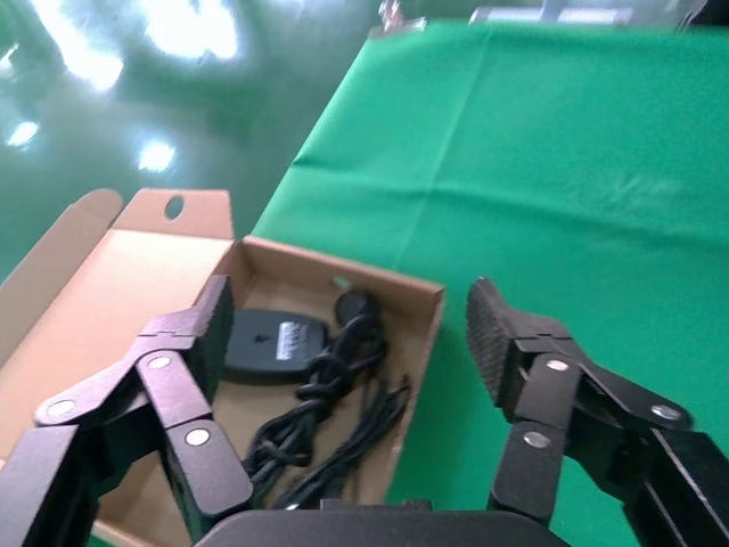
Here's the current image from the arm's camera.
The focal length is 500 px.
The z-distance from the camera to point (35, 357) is 40 cm.
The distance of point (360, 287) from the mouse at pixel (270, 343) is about 9 cm.
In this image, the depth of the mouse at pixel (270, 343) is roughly 40 cm.
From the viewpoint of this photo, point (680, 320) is 39 cm away.
